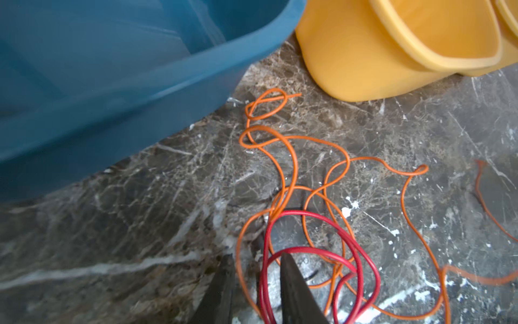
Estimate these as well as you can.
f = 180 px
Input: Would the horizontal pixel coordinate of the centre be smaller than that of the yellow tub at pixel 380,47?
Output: Yes.
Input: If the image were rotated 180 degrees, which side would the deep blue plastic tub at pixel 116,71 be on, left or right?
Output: Right.
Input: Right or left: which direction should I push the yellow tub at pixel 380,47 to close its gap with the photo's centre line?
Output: Left.
